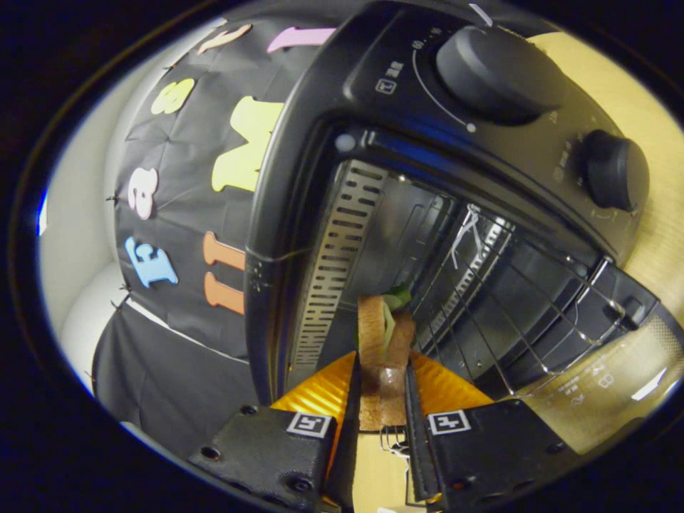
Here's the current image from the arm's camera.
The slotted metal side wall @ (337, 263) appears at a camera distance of 13.9 cm.
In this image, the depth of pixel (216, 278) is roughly 76.5 cm.
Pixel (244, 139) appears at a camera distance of 57.0 cm.
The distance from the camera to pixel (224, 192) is 64.6 cm.
